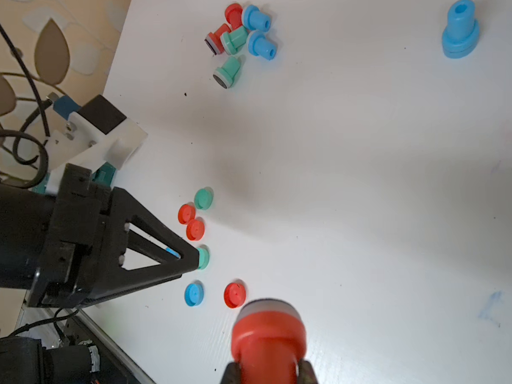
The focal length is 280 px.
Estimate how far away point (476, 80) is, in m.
0.236
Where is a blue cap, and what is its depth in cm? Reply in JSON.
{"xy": [260, 47], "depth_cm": 35.1}
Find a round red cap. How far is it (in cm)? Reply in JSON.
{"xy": [187, 212], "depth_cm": 38.9}
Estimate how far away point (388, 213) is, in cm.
25.4
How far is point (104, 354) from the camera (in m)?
0.427
